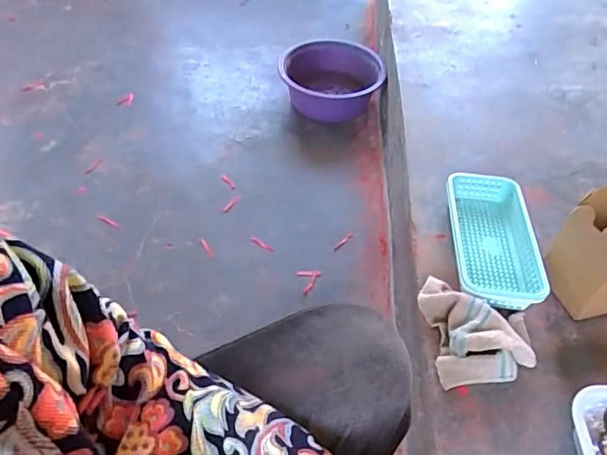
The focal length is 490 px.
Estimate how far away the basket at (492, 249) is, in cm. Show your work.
Endpoints: (481, 174), (508, 310)
True size ≈ 23.1 cm
Apparent size = √((508 − 481)² + (310 − 174)²) = 139 px
Distance from the camera = focal length × true size / apparent size = 490 × 23.1 / 139 = 81.4 cm
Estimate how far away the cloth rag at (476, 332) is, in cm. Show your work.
Endpoints: (430, 275), (461, 386)
True size ≈ 16.9 cm
Apparent size = √((461 − 430)² + (386 − 275)²) = 115 px
Distance from the camera = focal length × true size / apparent size = 490 × 16.9 / 115 = 72.0 cm
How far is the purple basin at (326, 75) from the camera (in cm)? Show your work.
Endpoints: (278, 73), (386, 73)
True size ≈ 29.2 cm
Apparent size = 386 − 278 = 108 px
Distance from the camera = focal length × true size / apparent size = 490 × 29.2 / 108 = 132.5 cm
